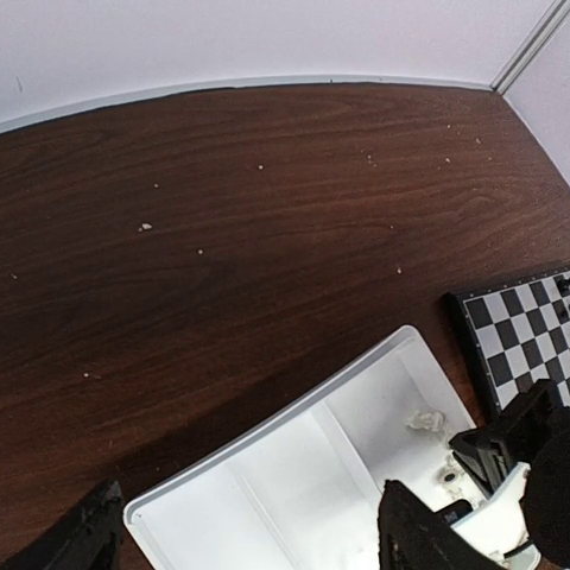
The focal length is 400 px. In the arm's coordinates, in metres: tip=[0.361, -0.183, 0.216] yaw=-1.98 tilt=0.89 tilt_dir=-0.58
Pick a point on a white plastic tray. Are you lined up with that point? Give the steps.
White plastic tray: pixel (286, 499)
Spot straight below the gripper: (196, 484)
Offset right in the image ≈ 0.069 m
Offset up in the image ≈ -0.011 m
Image right, in the arm's axes = (cos(yaw), sin(yaw)) = (cos(-1.98), sin(-1.98)) = (-0.398, -0.917)
Image up, in the arm's axes = (-sin(yaw), cos(yaw)) = (0.917, -0.398)
Move = offset right × image right + offset up × image up = 0.069 × (-0.398, -0.917) + (-0.011) × (0.917, -0.398) = (-0.038, -0.059) m
Target = tip + move = (0.361, -0.183) + (-0.038, -0.059) = (0.323, -0.242) m
Length of the move = √((-0.038)² + (-0.059)²) = 0.070 m
Lined up (within 0.02 m)? 0.070 ≥ 0.02, so no
